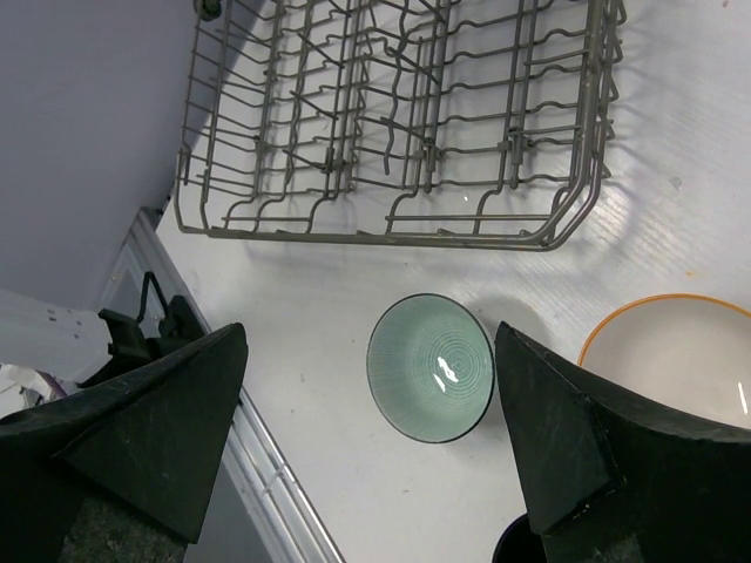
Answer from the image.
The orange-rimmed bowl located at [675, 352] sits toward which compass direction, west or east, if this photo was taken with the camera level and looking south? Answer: west
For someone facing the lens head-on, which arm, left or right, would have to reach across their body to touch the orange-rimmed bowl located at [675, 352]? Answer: right
